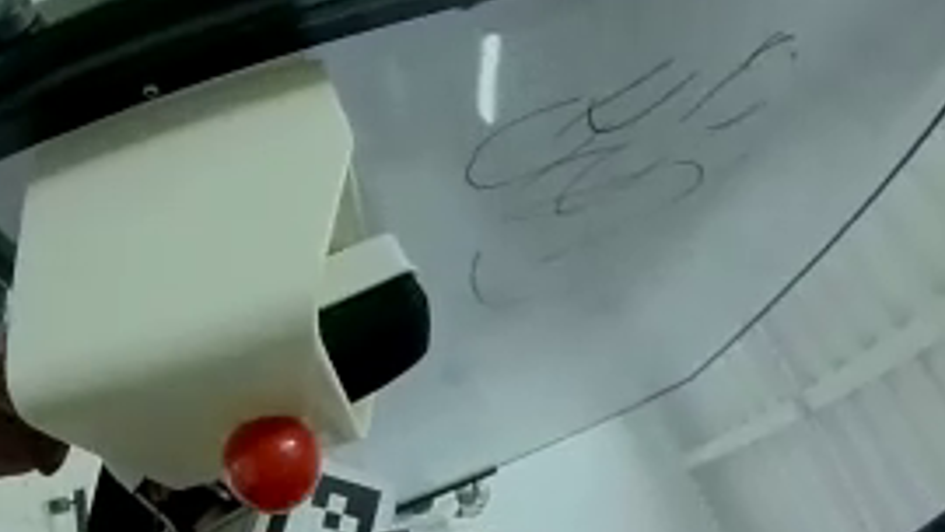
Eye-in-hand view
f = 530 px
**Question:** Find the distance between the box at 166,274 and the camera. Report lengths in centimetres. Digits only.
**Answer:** 12.7

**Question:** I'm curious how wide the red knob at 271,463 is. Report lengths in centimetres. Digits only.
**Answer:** 2.9

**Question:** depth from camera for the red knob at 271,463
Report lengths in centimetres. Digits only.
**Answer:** 14.9

